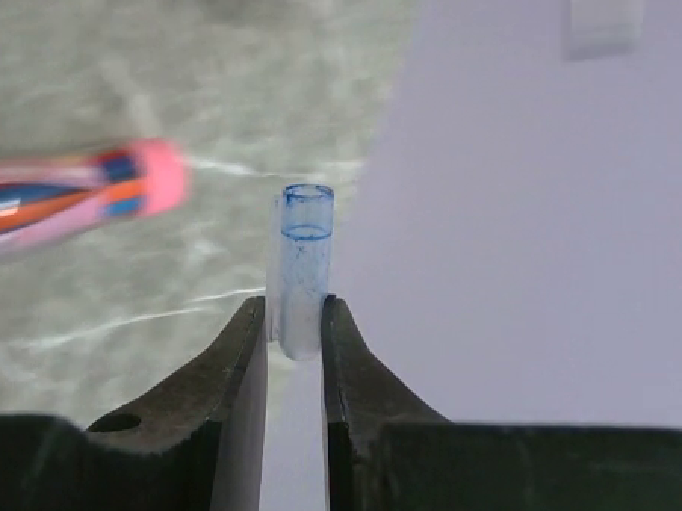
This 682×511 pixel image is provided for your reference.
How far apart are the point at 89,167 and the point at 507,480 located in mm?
282

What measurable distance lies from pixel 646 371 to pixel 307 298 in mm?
420

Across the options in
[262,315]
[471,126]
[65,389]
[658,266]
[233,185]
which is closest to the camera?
[262,315]

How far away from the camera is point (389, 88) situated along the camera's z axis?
0.58 metres

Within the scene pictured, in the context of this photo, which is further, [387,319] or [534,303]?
[387,319]

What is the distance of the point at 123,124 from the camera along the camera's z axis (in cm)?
32.7

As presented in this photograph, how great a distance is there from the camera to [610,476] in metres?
0.03

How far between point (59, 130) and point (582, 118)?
419mm

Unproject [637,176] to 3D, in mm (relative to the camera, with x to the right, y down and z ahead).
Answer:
(242, -65, 492)

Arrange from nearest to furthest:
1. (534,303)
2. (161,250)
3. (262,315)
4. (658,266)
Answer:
(262,315), (161,250), (658,266), (534,303)

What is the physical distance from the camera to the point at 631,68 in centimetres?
50.5

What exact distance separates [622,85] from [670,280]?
168 mm

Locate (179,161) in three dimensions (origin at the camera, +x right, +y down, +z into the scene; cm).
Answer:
(-8.9, -5.2, 32.3)

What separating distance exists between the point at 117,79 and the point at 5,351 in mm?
158

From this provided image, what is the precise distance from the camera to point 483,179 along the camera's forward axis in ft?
1.79

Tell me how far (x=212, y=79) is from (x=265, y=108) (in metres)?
0.06

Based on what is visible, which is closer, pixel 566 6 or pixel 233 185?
pixel 233 185

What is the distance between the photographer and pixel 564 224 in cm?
51.2

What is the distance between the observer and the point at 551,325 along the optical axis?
1.660ft

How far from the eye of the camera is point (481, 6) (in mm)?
567

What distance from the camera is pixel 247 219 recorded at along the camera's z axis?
0.46 m

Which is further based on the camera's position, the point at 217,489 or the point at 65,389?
the point at 65,389

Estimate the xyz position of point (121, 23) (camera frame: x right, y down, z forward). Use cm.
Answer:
(-11.6, -12.3, 30.5)
